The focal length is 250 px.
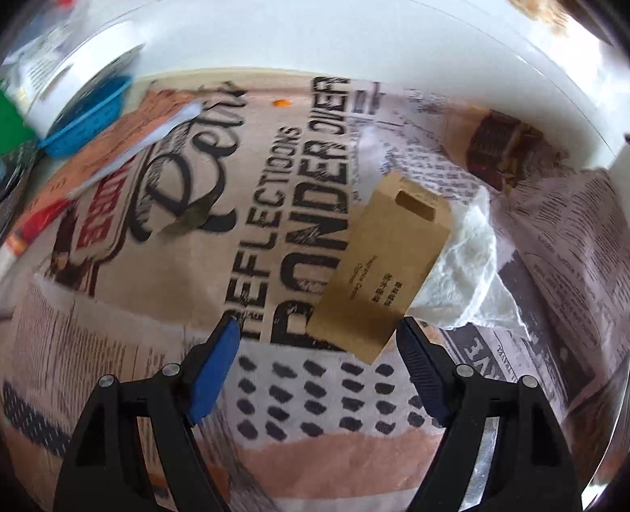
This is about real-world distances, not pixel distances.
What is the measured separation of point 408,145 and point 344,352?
21.5cm

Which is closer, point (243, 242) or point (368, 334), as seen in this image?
point (368, 334)

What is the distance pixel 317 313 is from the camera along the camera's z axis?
11.9cm

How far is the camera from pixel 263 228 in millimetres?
155

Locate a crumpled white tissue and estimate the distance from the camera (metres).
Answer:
(470,262), 0.106 metres

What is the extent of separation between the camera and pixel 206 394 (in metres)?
0.070

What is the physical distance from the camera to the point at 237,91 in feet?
0.795

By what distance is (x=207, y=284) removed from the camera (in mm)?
130

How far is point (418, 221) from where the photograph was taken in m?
0.100

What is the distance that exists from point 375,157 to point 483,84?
0.186m

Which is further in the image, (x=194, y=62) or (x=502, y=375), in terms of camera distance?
(x=194, y=62)

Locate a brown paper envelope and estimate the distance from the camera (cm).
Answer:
(381, 270), 10.6 cm

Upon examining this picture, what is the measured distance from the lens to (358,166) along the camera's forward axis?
7.94 inches

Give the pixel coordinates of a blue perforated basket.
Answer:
(89, 117)

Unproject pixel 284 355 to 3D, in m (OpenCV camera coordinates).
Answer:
(-0.015, 0.049, 0.116)

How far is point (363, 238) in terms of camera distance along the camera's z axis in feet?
0.350

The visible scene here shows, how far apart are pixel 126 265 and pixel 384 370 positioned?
169 millimetres

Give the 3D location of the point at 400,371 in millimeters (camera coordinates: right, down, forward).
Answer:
(46, 62, 117)

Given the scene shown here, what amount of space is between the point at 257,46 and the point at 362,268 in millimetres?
281

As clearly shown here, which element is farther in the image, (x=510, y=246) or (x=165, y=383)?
(x=510, y=246)
